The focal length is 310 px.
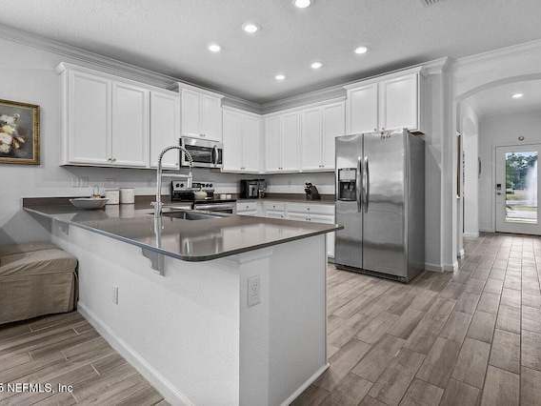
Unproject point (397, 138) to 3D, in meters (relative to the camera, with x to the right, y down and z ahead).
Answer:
(1.47, -0.74, 3.53)

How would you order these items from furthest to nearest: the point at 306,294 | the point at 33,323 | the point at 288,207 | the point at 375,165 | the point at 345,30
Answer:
the point at 288,207, the point at 375,165, the point at 345,30, the point at 33,323, the point at 306,294

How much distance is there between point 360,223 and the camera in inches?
152

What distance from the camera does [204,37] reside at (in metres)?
3.26

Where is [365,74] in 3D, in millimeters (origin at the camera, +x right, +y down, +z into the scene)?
(1330, -1795, 4296)

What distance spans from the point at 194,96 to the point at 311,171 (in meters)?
2.10

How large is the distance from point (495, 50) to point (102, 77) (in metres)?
4.53

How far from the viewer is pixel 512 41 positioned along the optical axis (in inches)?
131

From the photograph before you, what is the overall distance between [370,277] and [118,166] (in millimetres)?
3337

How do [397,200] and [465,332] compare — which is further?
[397,200]

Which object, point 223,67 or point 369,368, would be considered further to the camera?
point 223,67

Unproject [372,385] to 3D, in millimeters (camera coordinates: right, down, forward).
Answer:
(586, 1042, 1751)

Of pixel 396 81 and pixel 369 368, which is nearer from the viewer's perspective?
pixel 369 368

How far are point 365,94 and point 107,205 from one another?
11.6 feet

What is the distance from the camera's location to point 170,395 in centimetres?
163

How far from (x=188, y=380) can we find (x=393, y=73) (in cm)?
395

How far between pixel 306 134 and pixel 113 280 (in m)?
3.68

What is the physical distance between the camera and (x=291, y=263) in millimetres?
1601

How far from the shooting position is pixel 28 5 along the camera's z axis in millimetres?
2698

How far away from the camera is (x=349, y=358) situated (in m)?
2.02

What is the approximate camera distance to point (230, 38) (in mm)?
3282

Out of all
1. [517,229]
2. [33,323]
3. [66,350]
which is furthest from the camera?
[517,229]

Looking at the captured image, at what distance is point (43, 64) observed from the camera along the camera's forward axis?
11.0 ft
